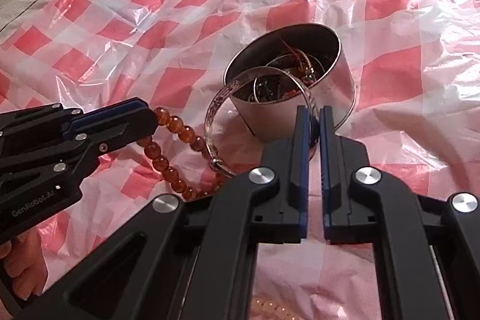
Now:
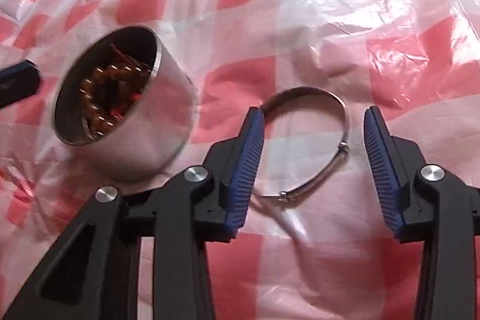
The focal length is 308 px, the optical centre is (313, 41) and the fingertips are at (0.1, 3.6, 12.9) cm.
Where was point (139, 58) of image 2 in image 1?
[307, 50]
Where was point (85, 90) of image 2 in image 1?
[252, 73]
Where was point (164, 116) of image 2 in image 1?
[339, 90]
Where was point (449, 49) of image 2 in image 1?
out of view
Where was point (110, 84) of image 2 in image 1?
[276, 70]
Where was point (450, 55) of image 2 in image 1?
out of view
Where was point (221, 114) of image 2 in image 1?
[379, 92]
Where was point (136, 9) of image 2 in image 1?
[287, 18]
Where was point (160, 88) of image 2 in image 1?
[339, 69]
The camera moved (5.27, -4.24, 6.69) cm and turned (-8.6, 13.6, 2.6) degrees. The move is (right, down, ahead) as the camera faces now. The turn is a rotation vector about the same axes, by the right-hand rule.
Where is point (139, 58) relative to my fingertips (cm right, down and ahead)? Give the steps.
Same point in image 1: (307, 50)
Lens distortion: too large to triangulate
Depth by eye ≈ 19.4 cm
Right of the camera ≈ -12.5 cm
Down from the camera ≈ 1.2 cm
From the fingertips = (right, down, depth) − fingertips = (-12.5, 1.2, 19.4) − (0.1, 3.6, 12.9) = (-12.6, -2.4, 6.5) cm
Would the fingertips close on that exact spot? no
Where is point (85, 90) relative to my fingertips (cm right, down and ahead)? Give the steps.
Same point in image 1: (252, 73)
Lens distortion: too large to triangulate
Depth by eye ≈ 17.0 cm
Right of the camera ≈ -16.0 cm
Down from the camera ≈ 3.4 cm
From the fingertips = (right, down, depth) − fingertips = (-16.0, 3.4, 17.0) − (0.1, 3.6, 12.9) = (-16.1, -0.2, 4.1) cm
Would the fingertips close on that exact spot? no
